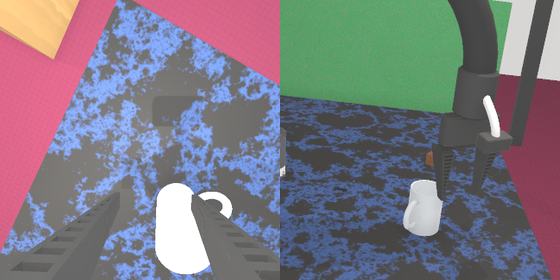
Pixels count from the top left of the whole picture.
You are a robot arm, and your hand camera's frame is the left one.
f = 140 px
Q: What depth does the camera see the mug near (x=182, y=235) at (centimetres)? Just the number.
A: 19.2
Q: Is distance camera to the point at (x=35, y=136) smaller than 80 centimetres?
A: no
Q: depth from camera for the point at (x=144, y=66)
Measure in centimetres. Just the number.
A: 21.2
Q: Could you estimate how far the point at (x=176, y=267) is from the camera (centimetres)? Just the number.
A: 14.7
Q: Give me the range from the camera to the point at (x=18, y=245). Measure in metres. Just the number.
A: 0.279
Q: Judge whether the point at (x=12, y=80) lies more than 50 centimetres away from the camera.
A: yes
